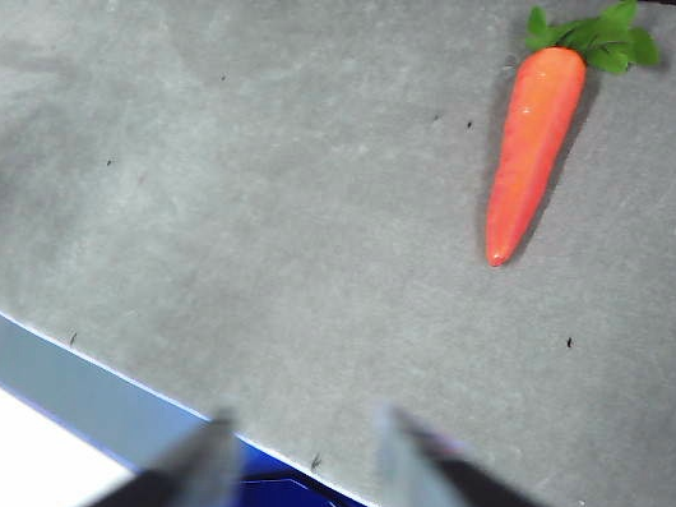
Tell me whether the carrot at (602, 41) sits left of the fingers.
1: Yes
2: No
2
In the gripper's own coordinates, how far up or down is the carrot at (602, 41) from its approach axis?
1: 9.5 cm down
2: 9.5 cm up
2
